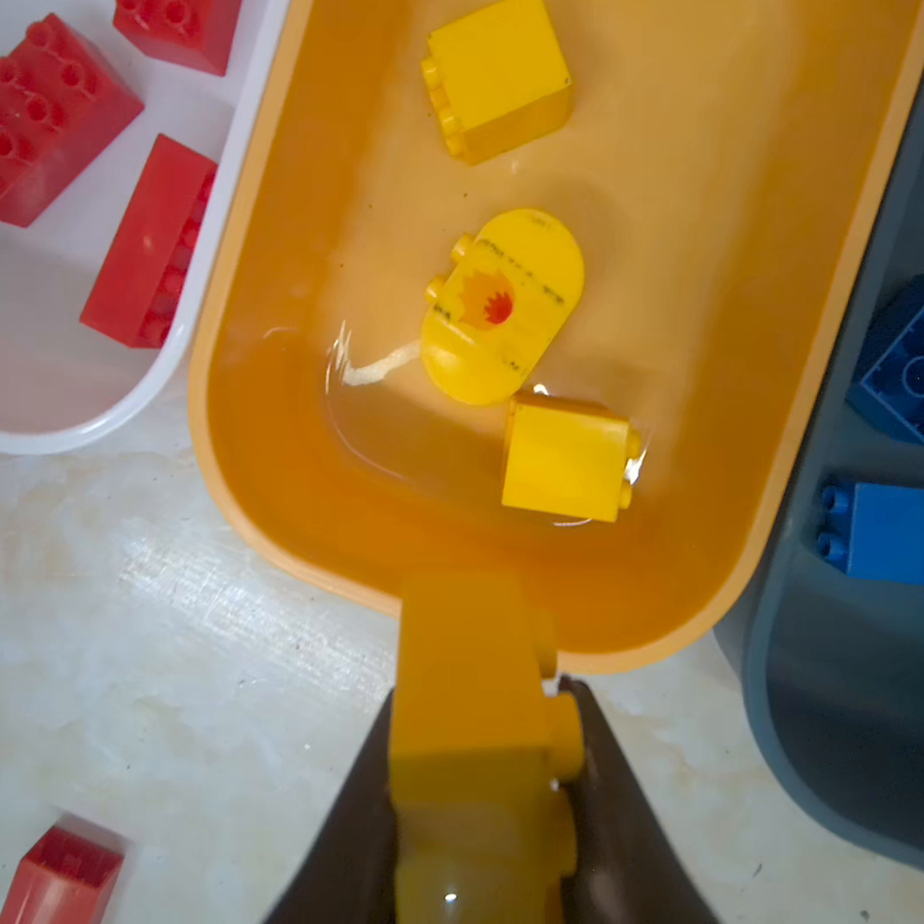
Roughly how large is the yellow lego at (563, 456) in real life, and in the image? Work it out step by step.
Actual size ≈ 3.9 cm
Edge pixels: (506, 447), (625, 467)
Apparent size = √((625 − 506)² + (467 − 447)²) = 121 px
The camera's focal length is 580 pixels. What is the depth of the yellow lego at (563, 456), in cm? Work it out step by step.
Distance = focal length × actual size / apparent size = 580 × 3.9 / 121 = 18.7 cm
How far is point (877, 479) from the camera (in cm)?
22.1
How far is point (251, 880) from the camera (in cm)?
23.1
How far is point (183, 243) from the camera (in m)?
0.19
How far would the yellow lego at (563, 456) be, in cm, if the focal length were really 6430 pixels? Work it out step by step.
Distance = focal length × actual size / apparent size = 6430 × 3.9 / 121 = 207.2 cm
